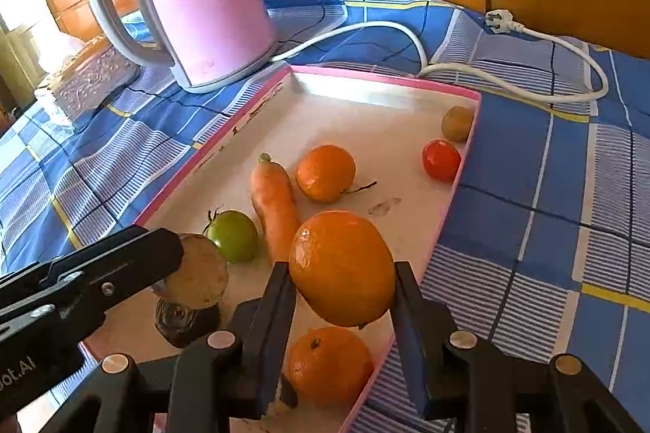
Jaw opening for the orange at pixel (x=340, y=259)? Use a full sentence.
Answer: The breadth of the orange at pixel (x=340, y=259) is about 1.2 in.
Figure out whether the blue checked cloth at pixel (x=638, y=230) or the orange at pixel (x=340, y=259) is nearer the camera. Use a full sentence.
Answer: When the orange at pixel (x=340, y=259) and the blue checked cloth at pixel (x=638, y=230) are compared by distance to the camera, the closer is the orange.
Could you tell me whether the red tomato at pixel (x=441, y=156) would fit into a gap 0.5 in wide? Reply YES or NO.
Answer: NO
